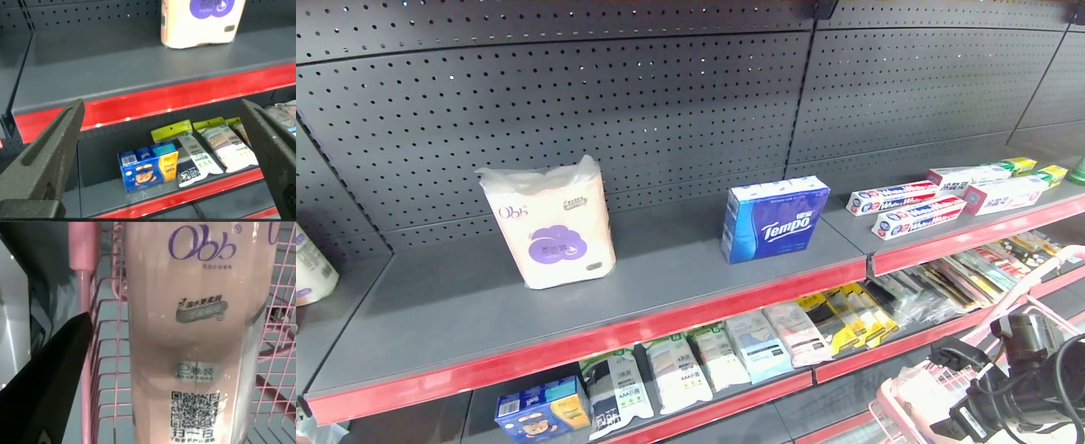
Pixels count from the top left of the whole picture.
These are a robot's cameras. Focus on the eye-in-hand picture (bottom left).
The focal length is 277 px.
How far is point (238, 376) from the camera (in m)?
0.15
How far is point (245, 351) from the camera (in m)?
0.14
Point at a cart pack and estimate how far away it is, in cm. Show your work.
Location: (193, 349)
Edges: (129, 327), (260, 327)
Span in pixels = 260 − 129 = 131 px
Physical span ≈ 7.0 cm
Distance from the camera = focal length × physical span ÷ span in pixels = 277 × 7.0 ÷ 131 = 14.8 cm
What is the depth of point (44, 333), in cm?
73.1
